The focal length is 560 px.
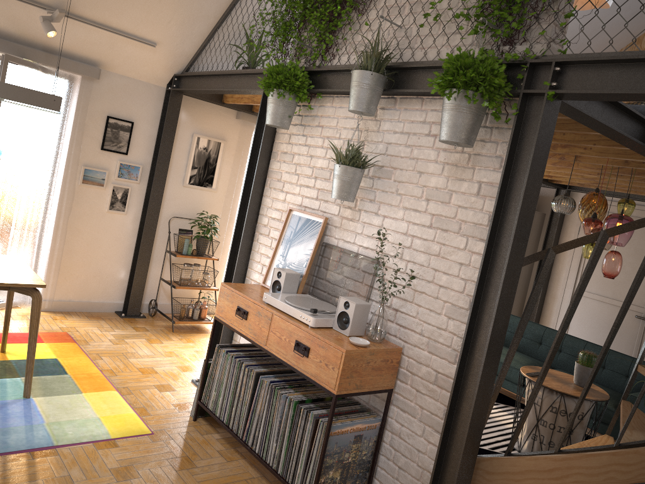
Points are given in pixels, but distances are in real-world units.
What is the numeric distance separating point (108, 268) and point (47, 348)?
1352 millimetres

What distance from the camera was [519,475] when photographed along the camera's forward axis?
8.51 ft

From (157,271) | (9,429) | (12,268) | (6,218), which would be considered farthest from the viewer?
(157,271)

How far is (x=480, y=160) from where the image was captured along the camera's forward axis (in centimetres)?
284

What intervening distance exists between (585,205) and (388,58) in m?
2.40

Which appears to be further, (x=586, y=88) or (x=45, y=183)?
(x=45, y=183)

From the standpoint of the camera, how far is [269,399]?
3.20 m

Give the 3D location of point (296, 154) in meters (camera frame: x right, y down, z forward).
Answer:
(-0.18, -0.46, 4.02)

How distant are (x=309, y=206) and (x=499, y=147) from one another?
1.46 meters

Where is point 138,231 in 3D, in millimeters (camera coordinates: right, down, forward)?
(-1893, 137, 5754)

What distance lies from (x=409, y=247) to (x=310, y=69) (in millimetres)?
1524

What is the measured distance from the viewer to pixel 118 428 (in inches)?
135

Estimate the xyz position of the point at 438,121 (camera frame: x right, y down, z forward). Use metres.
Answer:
(0.64, -0.53, 3.08)

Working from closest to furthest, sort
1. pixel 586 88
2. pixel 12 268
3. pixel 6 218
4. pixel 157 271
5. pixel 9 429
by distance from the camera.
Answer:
pixel 586 88, pixel 9 429, pixel 12 268, pixel 6 218, pixel 157 271

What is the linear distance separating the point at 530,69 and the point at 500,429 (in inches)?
134

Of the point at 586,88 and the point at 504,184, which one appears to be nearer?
the point at 586,88

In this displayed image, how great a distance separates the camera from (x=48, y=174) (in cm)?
511

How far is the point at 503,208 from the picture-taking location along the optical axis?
266 centimetres

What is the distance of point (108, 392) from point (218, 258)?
2.34 m

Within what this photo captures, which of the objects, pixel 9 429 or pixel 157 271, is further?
pixel 157 271

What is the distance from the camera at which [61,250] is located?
208 inches

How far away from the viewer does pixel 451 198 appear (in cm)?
295

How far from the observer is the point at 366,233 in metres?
3.39
